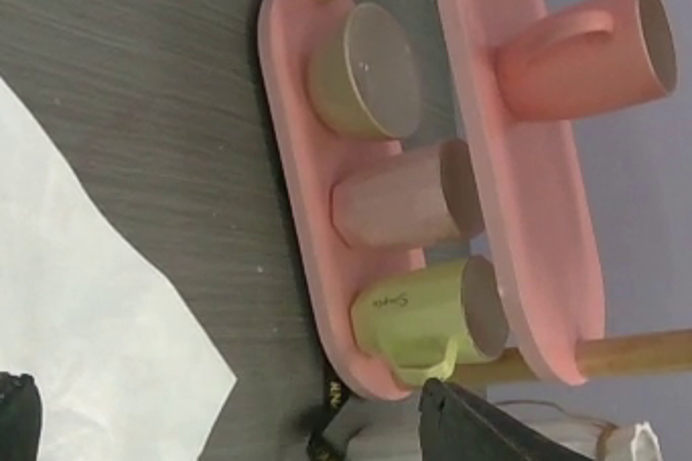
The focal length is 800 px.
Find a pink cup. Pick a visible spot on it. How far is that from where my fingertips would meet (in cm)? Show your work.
Where the fingertips would meet: pixel (227, 384), depth ≈ 14.9 cm
Pink cup: pixel (597, 57), depth ≈ 50.9 cm
Forward = object depth − fingertip depth = 50.9 − 14.9 = 36.0 cm
Right of the fingertips ≈ 23.0 cm
Down from the fingertips ≈ -16.5 cm
Distance = √(forward² + right² + down²) = √(36.0² + 23.0² + (-16.5)²) = 45.8 cm
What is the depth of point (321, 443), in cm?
66.5
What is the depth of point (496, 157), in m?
0.55
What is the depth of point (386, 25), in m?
0.68
